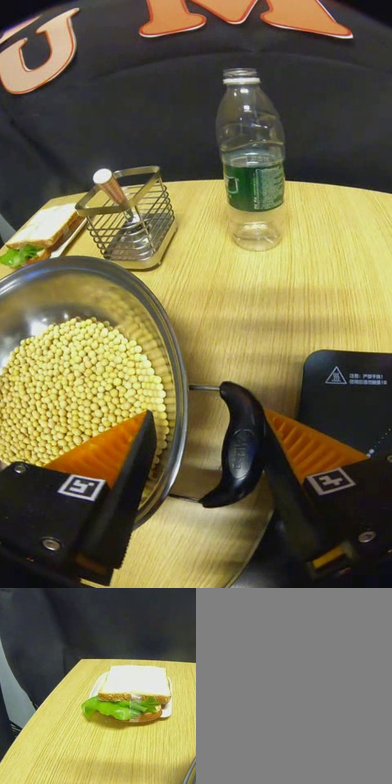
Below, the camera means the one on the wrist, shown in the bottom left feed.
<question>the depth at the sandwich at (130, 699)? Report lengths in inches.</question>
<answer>11.0 inches.</answer>
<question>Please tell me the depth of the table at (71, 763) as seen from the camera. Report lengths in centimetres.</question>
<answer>24.0 centimetres.</answer>
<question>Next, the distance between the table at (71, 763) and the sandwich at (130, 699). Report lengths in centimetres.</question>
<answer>12.6 centimetres.</answer>
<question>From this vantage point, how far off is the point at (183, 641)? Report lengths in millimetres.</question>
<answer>532 millimetres.</answer>
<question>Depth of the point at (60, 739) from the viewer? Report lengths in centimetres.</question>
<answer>28.2 centimetres.</answer>
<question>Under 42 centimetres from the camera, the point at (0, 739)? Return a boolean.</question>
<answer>False</answer>
